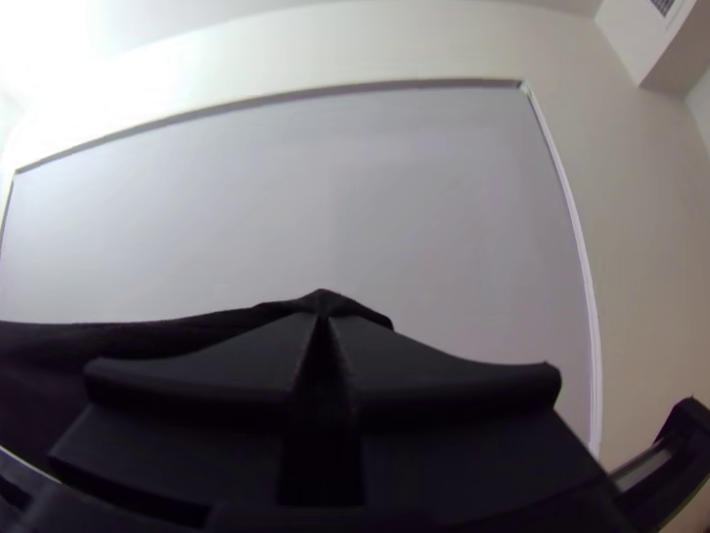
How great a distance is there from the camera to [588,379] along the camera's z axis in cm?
60.4

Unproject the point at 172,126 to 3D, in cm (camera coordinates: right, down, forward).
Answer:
(-47.2, -35.4, 73.0)

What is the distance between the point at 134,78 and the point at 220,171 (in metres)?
0.500

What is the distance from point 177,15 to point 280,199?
78.3cm

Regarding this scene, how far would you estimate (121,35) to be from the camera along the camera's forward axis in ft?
2.466

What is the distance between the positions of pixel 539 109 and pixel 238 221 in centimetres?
76.6

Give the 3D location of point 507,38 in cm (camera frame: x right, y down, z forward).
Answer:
(43.8, -60.0, 70.4)

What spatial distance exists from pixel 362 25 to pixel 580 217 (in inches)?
28.70

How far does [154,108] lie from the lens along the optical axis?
0.732 meters

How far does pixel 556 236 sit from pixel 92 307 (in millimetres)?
1129

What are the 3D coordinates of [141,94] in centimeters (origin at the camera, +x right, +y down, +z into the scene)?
(-61.5, -48.6, 74.2)

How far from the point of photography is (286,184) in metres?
0.698

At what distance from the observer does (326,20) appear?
2.415ft

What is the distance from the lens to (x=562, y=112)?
0.675 metres

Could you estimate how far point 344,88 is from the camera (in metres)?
0.703

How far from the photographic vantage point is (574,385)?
0.607m

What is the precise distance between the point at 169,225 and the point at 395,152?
0.542 m

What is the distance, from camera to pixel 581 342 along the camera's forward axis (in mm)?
622
